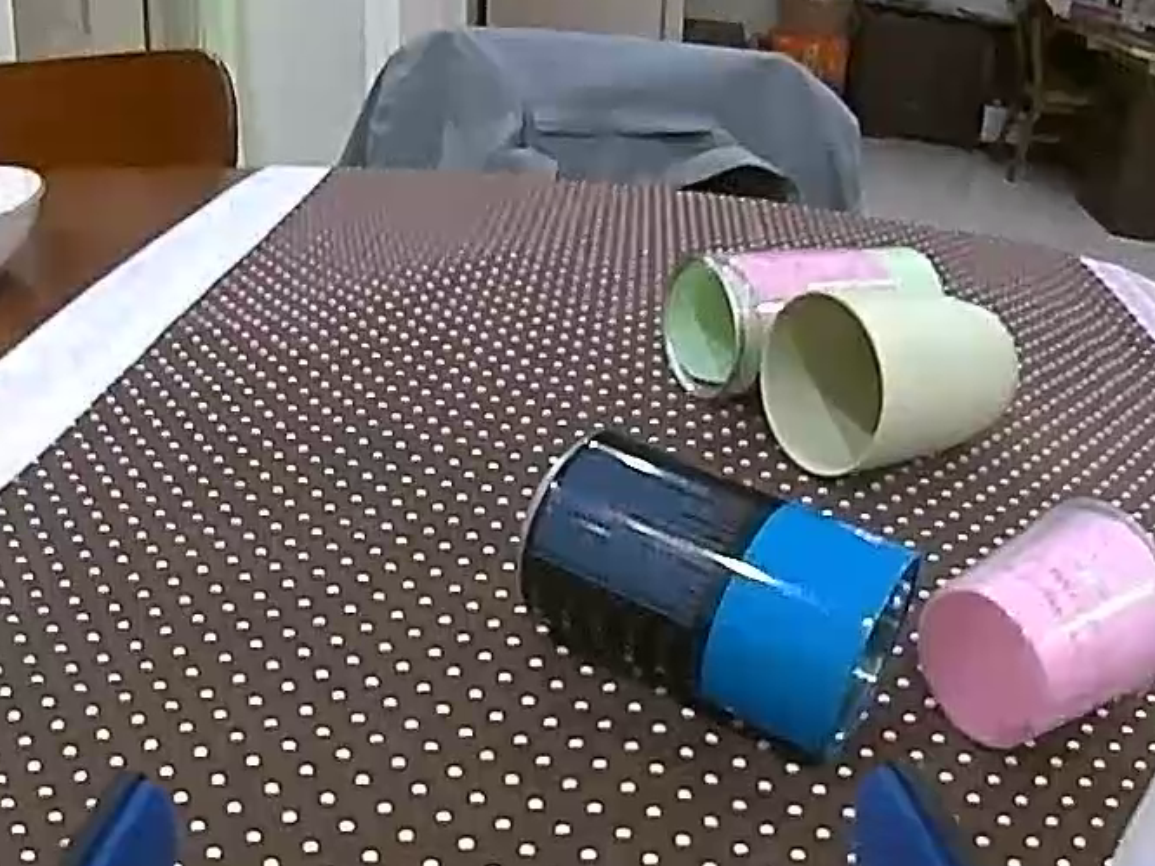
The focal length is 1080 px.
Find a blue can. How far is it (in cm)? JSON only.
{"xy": [719, 594], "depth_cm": 29.3}
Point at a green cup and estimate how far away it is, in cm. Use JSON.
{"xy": [886, 379], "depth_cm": 40.4}
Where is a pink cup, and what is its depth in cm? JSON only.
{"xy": [1053, 620], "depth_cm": 28.6}
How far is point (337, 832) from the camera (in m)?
0.280
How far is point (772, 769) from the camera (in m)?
0.305
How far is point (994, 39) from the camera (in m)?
4.135
